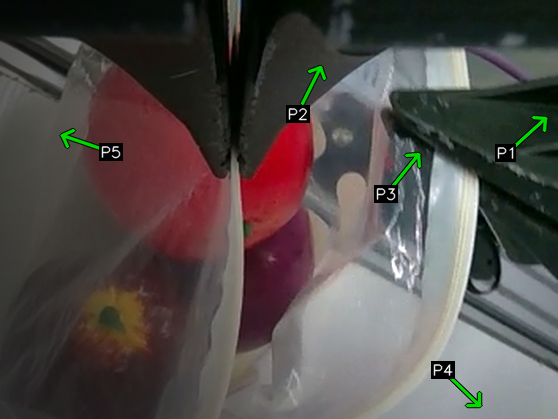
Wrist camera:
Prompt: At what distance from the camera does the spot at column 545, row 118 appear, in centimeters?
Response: Maybe 19 centimeters.

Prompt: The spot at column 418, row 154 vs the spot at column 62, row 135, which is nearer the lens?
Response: The spot at column 418, row 154 is the nearer one.

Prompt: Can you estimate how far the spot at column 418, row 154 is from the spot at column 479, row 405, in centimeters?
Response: Estimated: 38 centimeters.

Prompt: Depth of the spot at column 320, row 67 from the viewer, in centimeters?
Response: Depth: 8 centimeters.

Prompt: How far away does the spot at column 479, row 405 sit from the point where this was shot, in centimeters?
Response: It's about 52 centimeters away.

